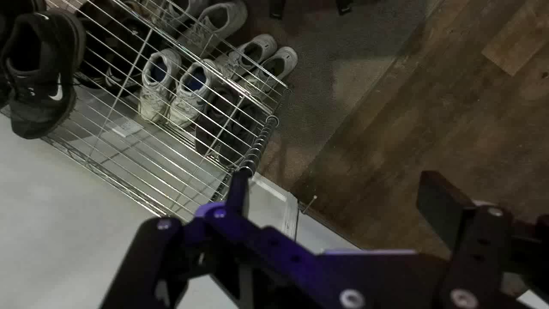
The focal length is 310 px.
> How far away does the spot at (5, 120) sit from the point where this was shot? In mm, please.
771 mm from the camera.
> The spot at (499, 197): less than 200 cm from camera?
Yep.
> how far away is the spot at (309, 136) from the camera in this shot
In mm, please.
Roughly 1233 mm from the viewpoint.
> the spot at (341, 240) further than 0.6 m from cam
Yep.
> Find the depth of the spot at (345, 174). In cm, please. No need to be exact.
I'd estimate 126 cm.
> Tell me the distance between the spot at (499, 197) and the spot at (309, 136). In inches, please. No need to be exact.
Looks like 30 in.
